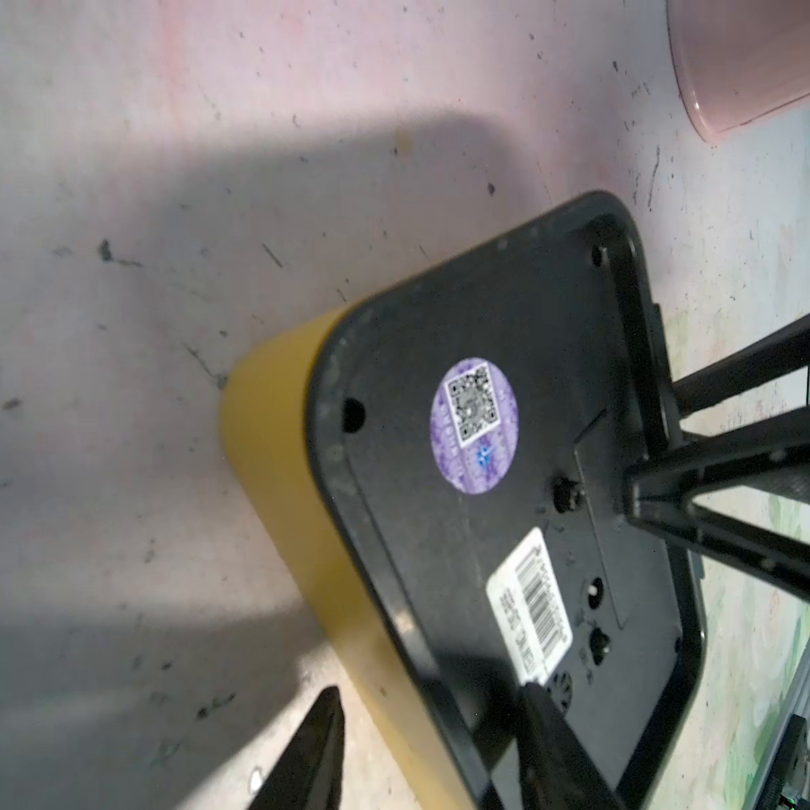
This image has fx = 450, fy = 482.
The side of the gripper that the barcode label at <536, 617> is on is the right.
The Euclidean distance from the gripper fingertips to the round purple sticker at <473, 424> is 53 mm.
The barcode label at <536, 617> has a depth from the camera of 96 mm.
